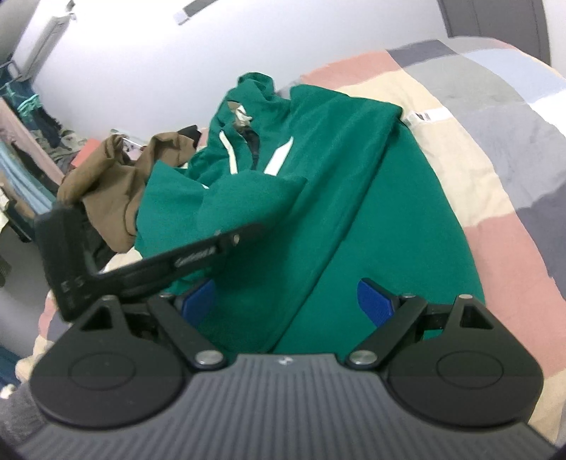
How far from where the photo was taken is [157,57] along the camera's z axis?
4.783ft

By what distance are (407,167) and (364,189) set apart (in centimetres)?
6.2

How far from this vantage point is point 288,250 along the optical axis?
28.0 centimetres

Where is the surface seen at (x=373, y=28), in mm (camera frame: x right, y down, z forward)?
(590, -1290, 1360)

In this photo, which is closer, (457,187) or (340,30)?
(457,187)

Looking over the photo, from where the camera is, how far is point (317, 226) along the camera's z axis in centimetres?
28.6

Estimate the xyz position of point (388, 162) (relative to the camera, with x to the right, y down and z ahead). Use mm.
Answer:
(129, -71, 308)

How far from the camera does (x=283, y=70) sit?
160.8 centimetres

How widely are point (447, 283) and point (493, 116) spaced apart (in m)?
0.312

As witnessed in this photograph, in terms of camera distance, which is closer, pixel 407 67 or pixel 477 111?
pixel 477 111

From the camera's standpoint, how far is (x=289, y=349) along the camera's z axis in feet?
0.690

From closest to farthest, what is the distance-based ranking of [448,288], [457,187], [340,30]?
[448,288] < [457,187] < [340,30]

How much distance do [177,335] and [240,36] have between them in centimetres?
186.7

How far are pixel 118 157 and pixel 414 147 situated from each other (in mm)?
752

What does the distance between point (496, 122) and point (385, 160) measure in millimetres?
214

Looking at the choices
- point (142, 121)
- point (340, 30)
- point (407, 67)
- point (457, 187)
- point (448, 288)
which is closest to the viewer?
point (448, 288)

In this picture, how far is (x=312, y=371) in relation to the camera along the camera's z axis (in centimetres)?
5.2

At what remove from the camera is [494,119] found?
0.292 m

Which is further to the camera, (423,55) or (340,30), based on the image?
(340,30)

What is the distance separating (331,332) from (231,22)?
1844 mm

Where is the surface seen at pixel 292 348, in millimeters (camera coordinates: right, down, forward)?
(5, 113, 210)

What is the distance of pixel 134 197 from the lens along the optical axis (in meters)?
0.631

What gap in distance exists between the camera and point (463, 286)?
0.174 metres
